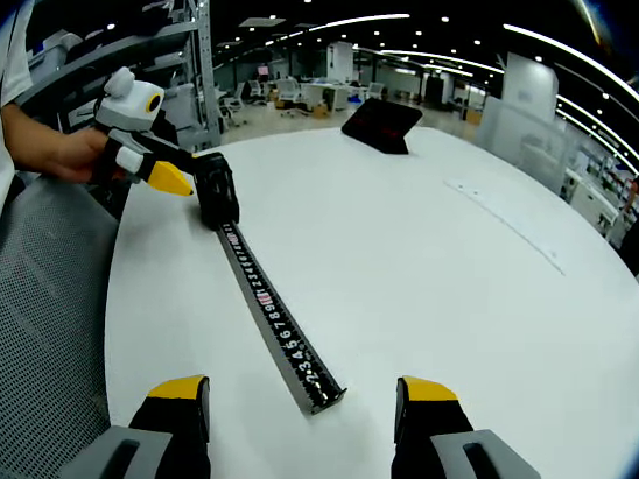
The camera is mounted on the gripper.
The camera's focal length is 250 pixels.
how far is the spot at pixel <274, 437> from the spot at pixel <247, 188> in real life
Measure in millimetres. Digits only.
341
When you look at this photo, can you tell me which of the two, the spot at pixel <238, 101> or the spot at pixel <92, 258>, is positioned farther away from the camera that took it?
spot at pixel <238, 101>
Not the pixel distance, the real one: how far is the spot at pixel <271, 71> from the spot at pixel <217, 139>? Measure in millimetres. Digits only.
5459
